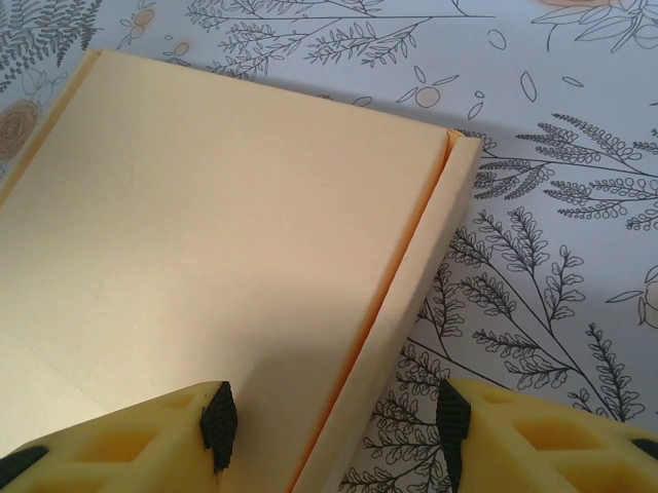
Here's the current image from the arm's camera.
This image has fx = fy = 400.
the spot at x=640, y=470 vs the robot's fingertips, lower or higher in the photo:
lower
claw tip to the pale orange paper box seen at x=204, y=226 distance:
59 mm
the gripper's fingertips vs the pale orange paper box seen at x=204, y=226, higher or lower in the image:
lower
